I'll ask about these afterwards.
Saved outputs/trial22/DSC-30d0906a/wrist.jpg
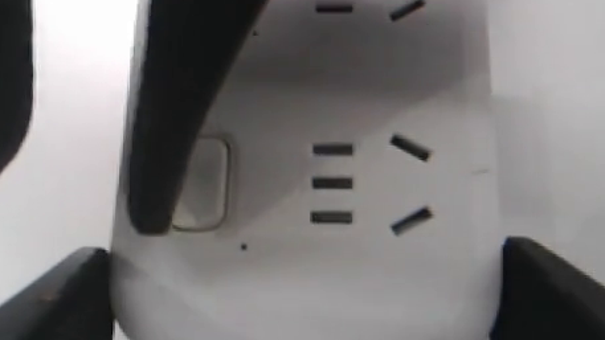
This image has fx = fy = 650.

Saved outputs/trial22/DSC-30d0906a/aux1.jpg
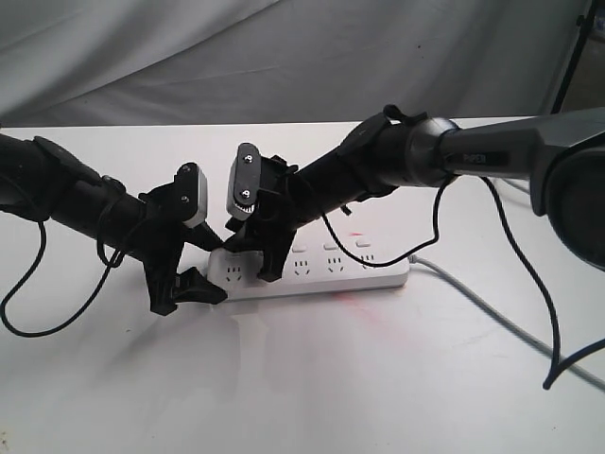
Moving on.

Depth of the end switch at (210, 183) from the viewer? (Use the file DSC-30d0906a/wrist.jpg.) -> 117 millimeters
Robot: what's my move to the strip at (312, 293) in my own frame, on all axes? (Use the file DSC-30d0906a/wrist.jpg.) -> 1 millimeter to the right, 10 millimeters up, 7 millimeters back
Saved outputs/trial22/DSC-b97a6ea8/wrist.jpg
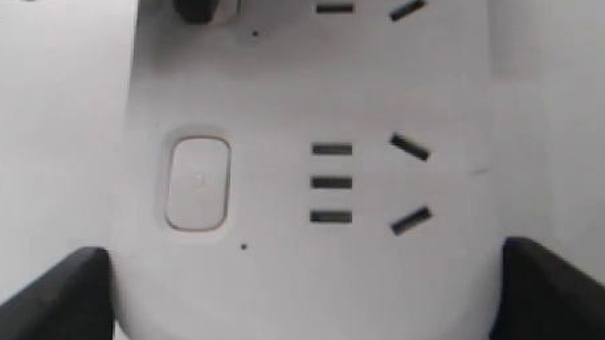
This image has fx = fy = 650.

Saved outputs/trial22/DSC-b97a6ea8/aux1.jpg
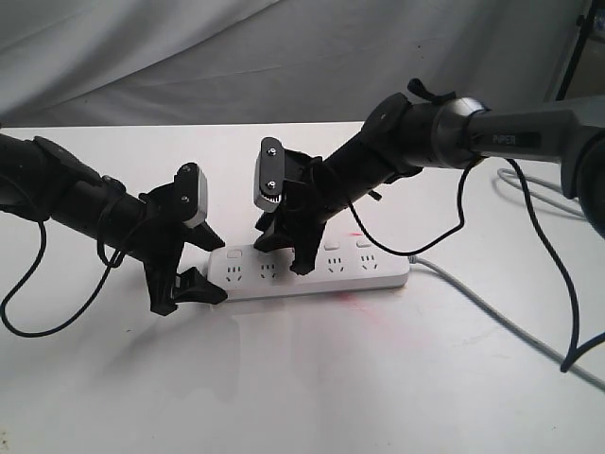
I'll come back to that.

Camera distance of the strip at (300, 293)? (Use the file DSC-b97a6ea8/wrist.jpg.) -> 110 millimeters
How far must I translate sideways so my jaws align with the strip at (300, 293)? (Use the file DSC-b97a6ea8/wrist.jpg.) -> 1 millimeter to the left
